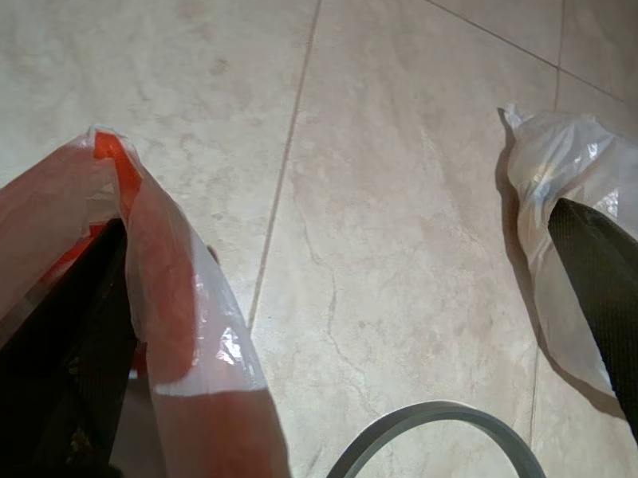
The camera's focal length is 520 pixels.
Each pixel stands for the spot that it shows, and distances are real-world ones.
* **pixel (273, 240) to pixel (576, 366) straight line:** 32.8 cm.
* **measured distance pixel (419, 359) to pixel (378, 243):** 11.7 cm.
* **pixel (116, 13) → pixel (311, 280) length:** 29.1 cm.
